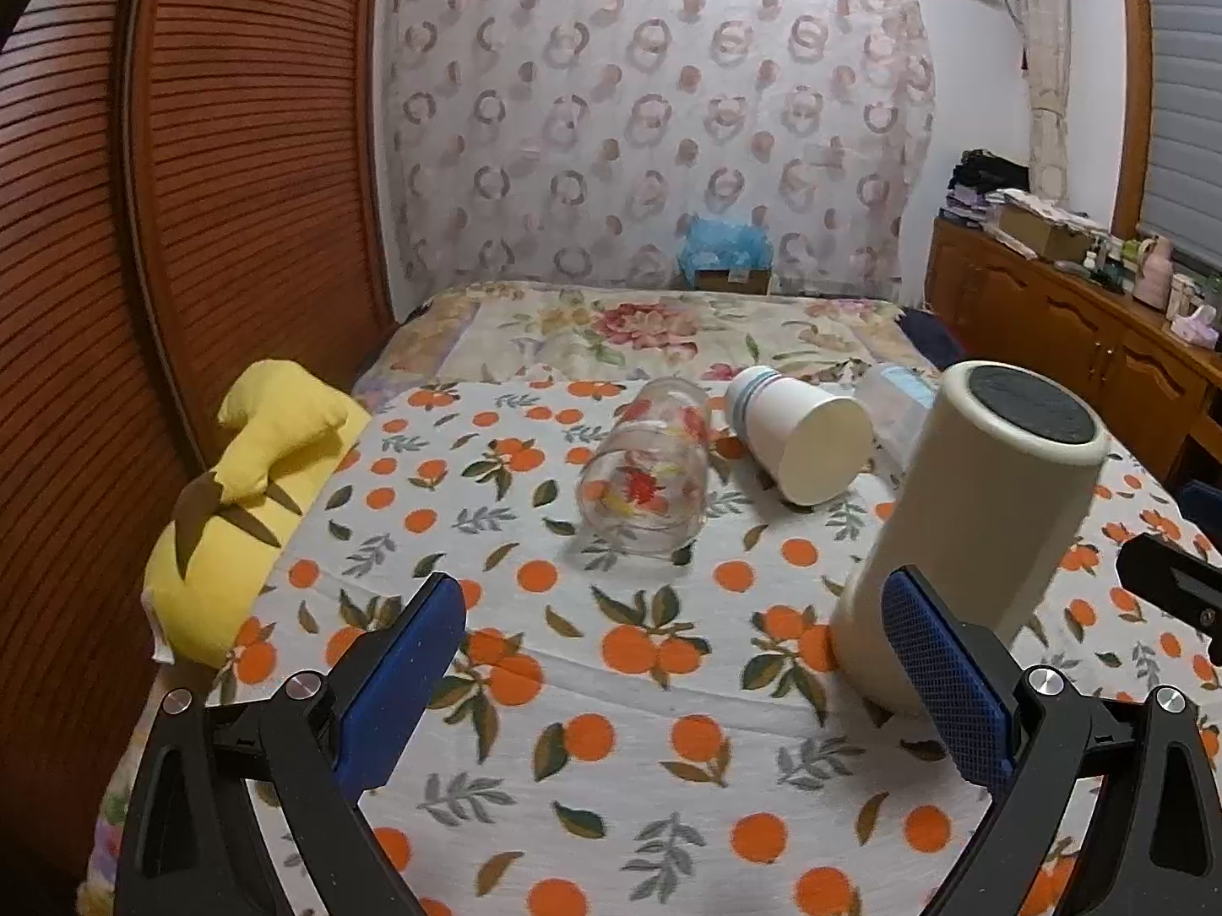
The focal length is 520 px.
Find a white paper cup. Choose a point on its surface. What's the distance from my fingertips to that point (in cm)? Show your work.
Where the fingertips would meet: at (672, 563), depth ≈ 13.1 cm
White paper cup: at (809, 435), depth ≈ 28.2 cm
Ahead = object depth − fingertip depth = 28.2 − 13.1 = 15.1 cm
Right of the fingertips ≈ 7.5 cm
Down from the fingertips ≈ -3.1 cm
Distance = √(ahead² + right² + down²) = √(15.1² + 7.5² + (-3.1)²) = 17.1 cm
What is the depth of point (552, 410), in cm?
39.2
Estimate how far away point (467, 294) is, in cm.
131.0
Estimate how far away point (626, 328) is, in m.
1.264
